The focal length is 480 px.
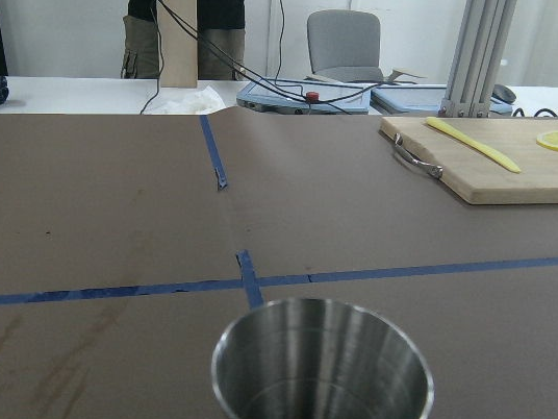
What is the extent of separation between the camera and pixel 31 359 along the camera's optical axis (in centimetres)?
25.6

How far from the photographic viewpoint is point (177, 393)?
0.797 feet

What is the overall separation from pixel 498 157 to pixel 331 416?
17.28 inches

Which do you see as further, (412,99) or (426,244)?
(412,99)

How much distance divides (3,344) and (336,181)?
0.335 meters

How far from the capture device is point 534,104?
1338mm

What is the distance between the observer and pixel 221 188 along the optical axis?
18.35 inches

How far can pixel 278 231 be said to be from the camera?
0.399 metres

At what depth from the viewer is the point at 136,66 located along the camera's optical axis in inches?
61.61

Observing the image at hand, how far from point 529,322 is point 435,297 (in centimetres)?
5.9

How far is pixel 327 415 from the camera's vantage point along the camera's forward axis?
18.2 cm

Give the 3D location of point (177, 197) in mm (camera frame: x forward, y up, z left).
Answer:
(443, 11, 93)

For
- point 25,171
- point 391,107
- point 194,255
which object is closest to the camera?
point 194,255

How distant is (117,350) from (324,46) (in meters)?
2.095

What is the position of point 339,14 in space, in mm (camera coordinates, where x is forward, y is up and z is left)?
(2160, 862, -268)

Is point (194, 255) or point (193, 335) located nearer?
point (193, 335)

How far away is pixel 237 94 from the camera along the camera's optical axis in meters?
1.110

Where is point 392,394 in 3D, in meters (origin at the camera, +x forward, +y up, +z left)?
(0.162, -0.062, -0.038)

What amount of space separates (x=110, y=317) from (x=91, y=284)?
0.130ft

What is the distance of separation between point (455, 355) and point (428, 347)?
0.015 m

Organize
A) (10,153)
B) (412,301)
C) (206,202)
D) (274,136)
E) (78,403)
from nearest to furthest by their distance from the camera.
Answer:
(78,403)
(412,301)
(206,202)
(10,153)
(274,136)

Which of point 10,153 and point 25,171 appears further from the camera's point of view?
point 10,153

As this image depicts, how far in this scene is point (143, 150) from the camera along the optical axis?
1.777 ft
